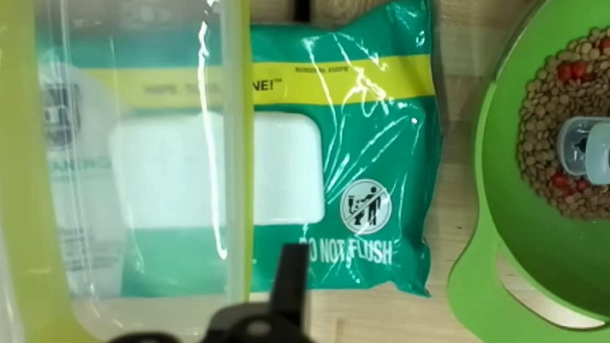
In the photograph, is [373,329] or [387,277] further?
[373,329]

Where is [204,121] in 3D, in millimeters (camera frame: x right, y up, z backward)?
(-51, 25, -330)

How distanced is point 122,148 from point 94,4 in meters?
0.072

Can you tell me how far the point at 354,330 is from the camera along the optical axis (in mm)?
399

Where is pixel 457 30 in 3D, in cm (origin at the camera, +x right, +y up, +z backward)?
(8.6, 7.9, -35.1)

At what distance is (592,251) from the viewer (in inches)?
13.67

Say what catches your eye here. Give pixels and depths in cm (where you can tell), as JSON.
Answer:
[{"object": "clear-yellow container", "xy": [97, 111]}, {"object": "green wipes pack", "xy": [372, 154], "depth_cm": 33.3}]

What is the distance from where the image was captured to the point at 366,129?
1.078 feet

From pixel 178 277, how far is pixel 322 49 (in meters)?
0.153

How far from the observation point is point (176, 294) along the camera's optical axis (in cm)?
36.8

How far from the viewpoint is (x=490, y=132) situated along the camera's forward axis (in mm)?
327

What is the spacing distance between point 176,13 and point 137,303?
0.167 meters

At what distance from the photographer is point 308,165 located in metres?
0.332

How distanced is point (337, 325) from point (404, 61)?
176mm

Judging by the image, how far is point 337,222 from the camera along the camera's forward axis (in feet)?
1.130

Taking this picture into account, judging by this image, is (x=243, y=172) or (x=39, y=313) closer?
(x=243, y=172)

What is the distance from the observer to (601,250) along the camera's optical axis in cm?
34.8

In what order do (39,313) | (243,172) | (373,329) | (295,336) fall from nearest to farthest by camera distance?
(295,336) → (243,172) → (39,313) → (373,329)
